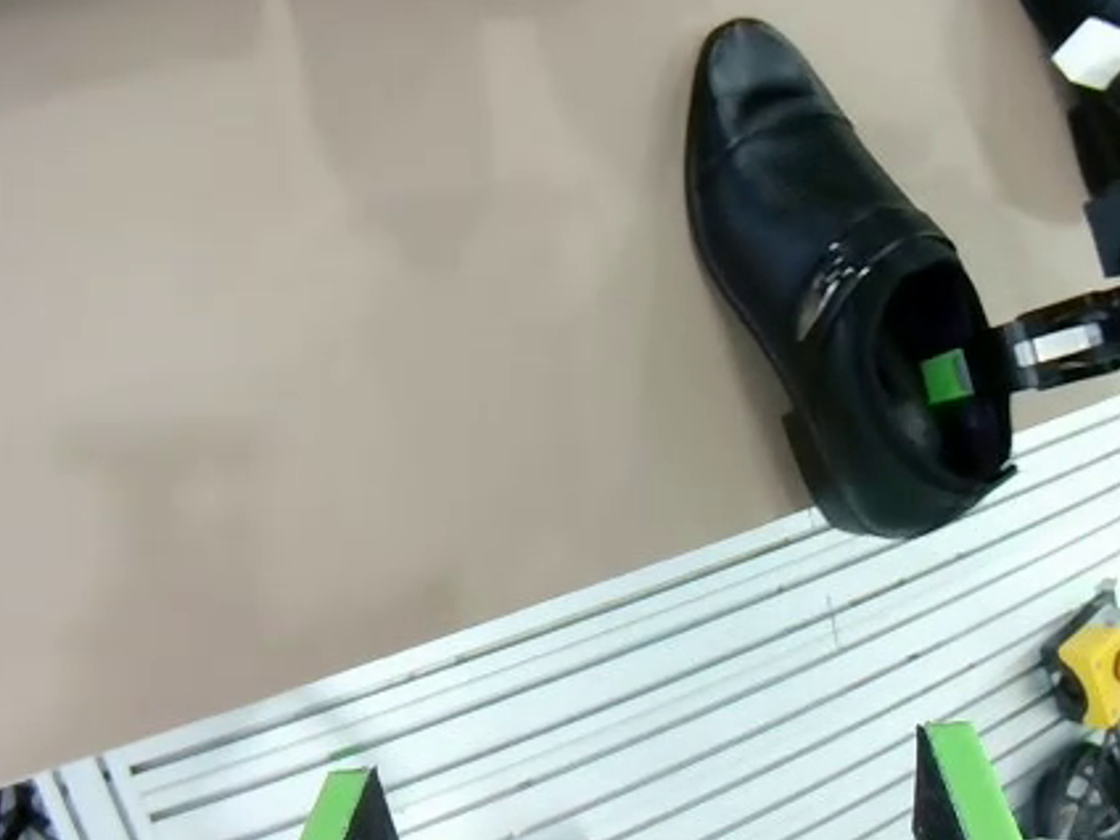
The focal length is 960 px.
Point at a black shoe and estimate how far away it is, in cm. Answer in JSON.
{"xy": [843, 281], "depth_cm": 41.1}
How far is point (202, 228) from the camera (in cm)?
36.6
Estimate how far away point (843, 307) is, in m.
0.41
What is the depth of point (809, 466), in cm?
47.6
